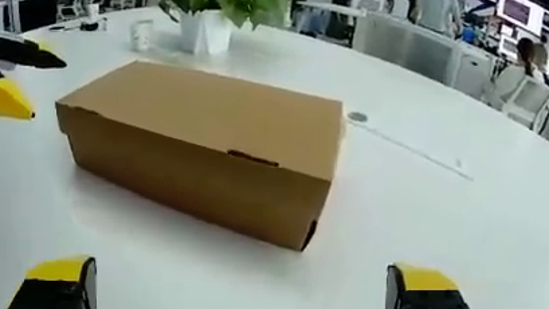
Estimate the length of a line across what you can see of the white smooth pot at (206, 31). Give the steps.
Physical size ≈ 13.7 cm
Edges: (181, 32), (231, 32)
Size in pixels = 231 − 181 = 50 px
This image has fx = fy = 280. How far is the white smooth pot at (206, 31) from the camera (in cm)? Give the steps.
Depth = focal length × physical size / size in pixels = 280 × 13.7 / 50 = 76.7 cm
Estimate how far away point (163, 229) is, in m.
0.254
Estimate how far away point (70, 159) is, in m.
0.326
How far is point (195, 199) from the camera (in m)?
0.258
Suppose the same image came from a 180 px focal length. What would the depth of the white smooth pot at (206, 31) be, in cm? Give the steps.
Depth = focal length × physical size / size in pixels = 180 × 13.7 / 50 = 49.3 cm
